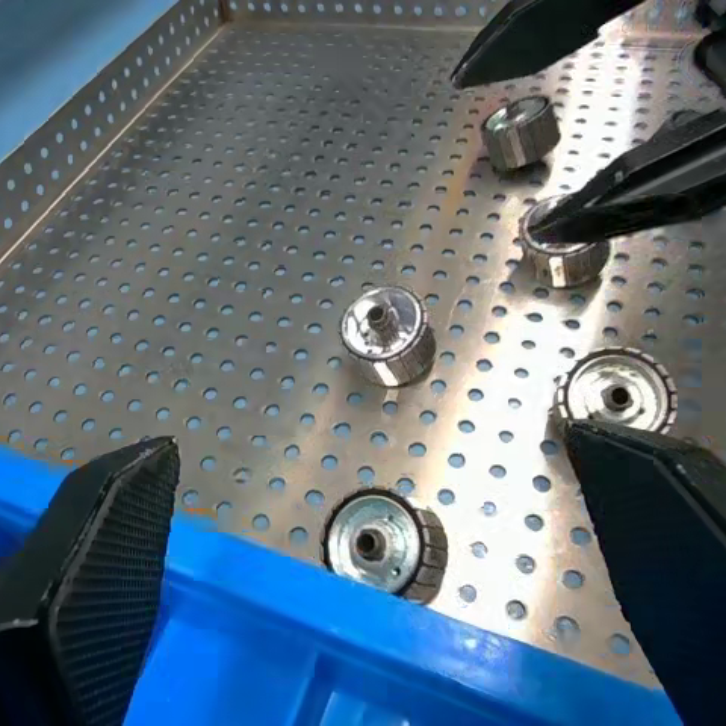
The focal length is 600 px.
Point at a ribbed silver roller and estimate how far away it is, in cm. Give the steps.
Location: (521, 132)
Endpoints: (484, 146), (555, 120)
Apparent span = √((555 − 484)² + (146 − 120)²) = 76 px
True span ≈ 4.3 cm
Distance from the camera = focal length × true span / apparent span = 600 × 4.3 / 76 = 33.9 cm
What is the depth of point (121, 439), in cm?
31.1
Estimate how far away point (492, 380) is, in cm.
28.9
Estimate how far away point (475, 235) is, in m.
0.353
